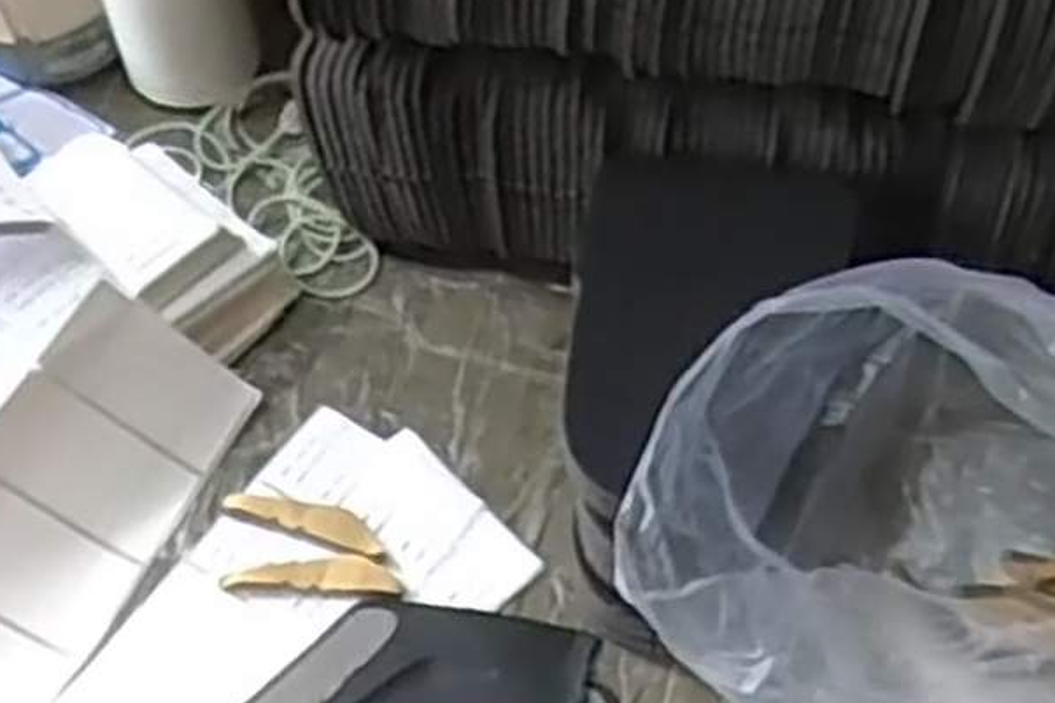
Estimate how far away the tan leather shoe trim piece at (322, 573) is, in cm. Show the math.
Opposite edges: (221, 577), (399, 577)
Real size ≈ 6.7 cm
Apparent size = 399 - 221 = 178 px
Focal length ≈ 1400 px
Distance from the camera = focal length · real size / apparent size = 1400 · 6.7 / 178 = 52.7 cm
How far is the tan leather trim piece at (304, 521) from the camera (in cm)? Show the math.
Opposite edges: (225, 498), (387, 553)
Real size ≈ 6.6 cm
Apparent size = √((387 - 225)² + (553 - 498)²) = 171 px
Distance from the camera = focal length · real size / apparent size = 1400 · 6.6 / 171 = 54.0 cm
